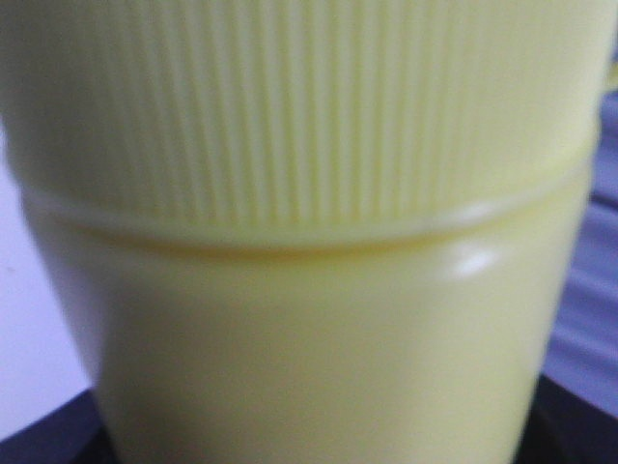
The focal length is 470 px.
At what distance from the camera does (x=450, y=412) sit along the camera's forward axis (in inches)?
2.59

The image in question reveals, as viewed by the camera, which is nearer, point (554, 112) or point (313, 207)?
point (313, 207)

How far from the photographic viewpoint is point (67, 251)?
69 millimetres

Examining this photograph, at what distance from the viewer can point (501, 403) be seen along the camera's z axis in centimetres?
6.5

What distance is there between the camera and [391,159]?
6.1 centimetres

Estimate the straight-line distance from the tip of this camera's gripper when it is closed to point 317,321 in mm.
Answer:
63

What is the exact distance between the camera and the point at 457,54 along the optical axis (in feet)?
0.172

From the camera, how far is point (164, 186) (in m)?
0.061

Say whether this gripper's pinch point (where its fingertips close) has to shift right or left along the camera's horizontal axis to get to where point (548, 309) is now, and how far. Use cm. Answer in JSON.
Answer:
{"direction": "right", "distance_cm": 4.5}

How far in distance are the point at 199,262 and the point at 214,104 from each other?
0.068 ft

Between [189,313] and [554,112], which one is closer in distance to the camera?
[189,313]

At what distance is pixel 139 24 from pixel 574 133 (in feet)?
0.295

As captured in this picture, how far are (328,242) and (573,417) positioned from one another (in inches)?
1.48

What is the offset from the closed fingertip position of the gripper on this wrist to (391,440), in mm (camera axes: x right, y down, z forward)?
(8, -3, -54)

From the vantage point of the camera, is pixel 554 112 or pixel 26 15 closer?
pixel 26 15

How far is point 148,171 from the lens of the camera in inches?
2.38

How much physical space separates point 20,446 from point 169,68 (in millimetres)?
49

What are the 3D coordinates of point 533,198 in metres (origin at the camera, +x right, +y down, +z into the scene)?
(0.040, -0.004, 0.085)

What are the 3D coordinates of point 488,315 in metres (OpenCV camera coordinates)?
(0.026, 0.014, 0.069)

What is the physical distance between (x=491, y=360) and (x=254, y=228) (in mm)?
37

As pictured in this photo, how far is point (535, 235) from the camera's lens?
0.088m

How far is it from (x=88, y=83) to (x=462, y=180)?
52 millimetres

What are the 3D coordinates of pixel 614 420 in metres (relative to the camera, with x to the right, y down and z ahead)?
(0.040, 0.026, 0.062)

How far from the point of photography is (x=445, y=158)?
0.066 meters
